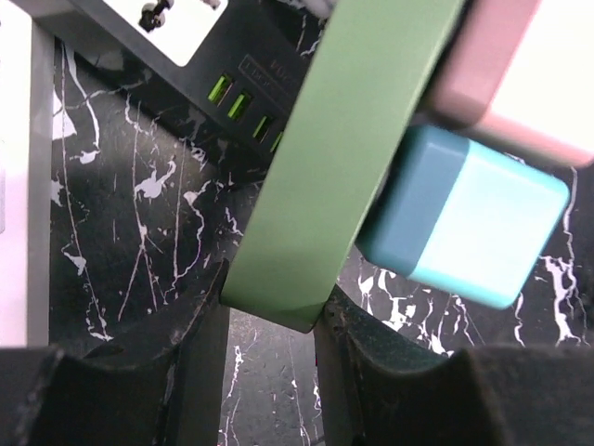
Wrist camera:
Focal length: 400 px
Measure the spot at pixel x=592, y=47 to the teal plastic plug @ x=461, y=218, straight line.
Around 4.7 cm, point to point.

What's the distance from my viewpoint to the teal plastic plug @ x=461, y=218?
Roughly 10.4 cm.

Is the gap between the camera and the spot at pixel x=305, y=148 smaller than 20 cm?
yes

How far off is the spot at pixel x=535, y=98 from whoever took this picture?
Roughly 9.7 cm from the viewpoint.

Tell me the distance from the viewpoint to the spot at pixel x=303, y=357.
21.6 cm from the camera.

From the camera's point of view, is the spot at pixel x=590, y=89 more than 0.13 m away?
no

